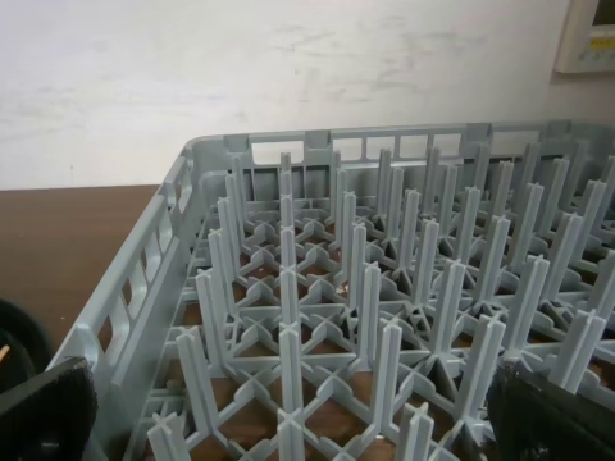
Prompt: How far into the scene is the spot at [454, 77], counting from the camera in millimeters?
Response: 577

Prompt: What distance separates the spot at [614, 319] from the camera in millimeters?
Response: 346

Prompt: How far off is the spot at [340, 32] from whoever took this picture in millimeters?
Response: 539

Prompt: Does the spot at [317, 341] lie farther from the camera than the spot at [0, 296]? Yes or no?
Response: No

